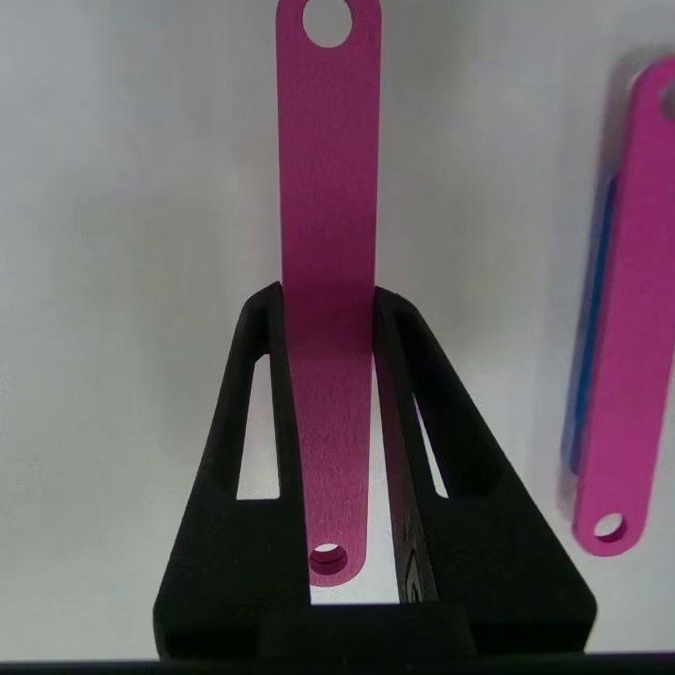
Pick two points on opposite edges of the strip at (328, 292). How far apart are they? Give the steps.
Physical size ≈ 1.8 cm
Endpoints: (283, 292), (374, 292)
Apparent size = 374 - 283 = 91 px
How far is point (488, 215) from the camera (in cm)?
15.2
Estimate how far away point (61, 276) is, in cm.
15.1
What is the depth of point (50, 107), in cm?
14.0
